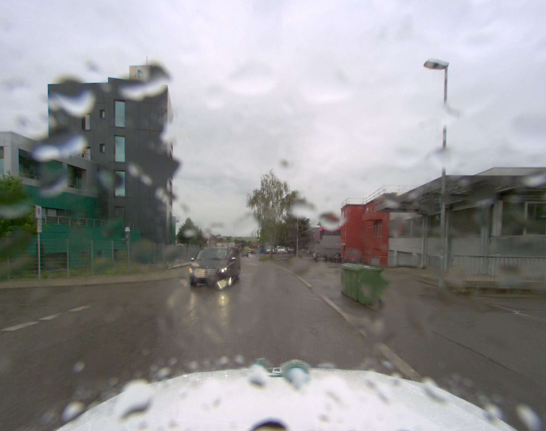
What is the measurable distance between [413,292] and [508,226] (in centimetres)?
1095

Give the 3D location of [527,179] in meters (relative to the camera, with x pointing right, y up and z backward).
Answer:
(11.78, 1.61, -14.53)

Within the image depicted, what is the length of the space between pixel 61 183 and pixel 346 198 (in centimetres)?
3975

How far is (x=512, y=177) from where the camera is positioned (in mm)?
14613

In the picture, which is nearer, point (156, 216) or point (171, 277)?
point (171, 277)

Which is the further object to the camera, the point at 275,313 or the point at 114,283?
the point at 114,283

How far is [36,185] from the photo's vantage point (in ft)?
97.1

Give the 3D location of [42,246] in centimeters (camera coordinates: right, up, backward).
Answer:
(-1466, -197, -1975)

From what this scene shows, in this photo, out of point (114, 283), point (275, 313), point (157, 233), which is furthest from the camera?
point (157, 233)

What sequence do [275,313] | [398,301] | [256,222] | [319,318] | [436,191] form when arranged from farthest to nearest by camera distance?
[256,222]
[436,191]
[398,301]
[275,313]
[319,318]

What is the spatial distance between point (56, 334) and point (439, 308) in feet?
28.6

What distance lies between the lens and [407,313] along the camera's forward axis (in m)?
7.13

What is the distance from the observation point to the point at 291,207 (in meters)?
49.9

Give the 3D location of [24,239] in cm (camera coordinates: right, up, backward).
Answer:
(-1426, -139, -1788)

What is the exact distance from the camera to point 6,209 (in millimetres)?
17084

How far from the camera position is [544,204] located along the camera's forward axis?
2133 cm

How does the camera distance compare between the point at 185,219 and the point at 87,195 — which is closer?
the point at 87,195

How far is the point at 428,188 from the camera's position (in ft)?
55.8

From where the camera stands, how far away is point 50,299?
1030 centimetres

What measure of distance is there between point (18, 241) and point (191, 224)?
4885 centimetres

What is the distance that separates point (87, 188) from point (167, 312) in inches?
1363

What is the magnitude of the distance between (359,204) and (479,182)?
125 feet

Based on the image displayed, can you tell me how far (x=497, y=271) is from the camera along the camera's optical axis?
17.1 m
